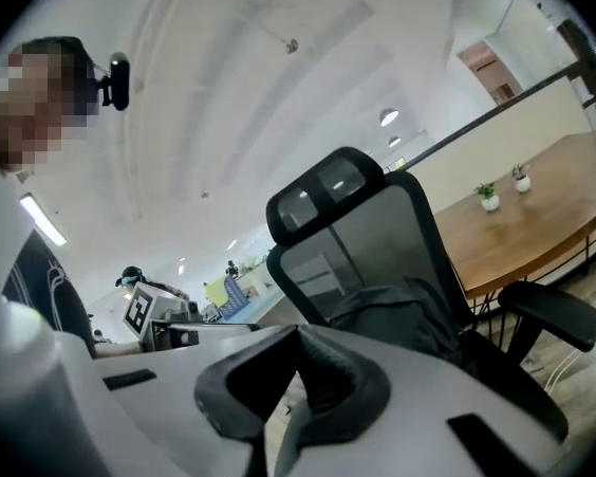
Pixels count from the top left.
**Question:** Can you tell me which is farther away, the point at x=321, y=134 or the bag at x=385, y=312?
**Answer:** The point at x=321, y=134.

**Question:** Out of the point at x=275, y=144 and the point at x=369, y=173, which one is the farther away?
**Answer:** The point at x=275, y=144.

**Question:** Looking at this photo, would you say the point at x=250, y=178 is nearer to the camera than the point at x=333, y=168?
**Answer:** No.

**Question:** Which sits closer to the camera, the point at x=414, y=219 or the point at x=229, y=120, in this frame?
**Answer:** The point at x=414, y=219.

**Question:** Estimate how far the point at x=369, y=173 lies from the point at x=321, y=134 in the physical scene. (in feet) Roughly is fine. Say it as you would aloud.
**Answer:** Fourteen feet.

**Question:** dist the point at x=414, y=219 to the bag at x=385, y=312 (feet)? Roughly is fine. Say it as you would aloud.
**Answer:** One foot.

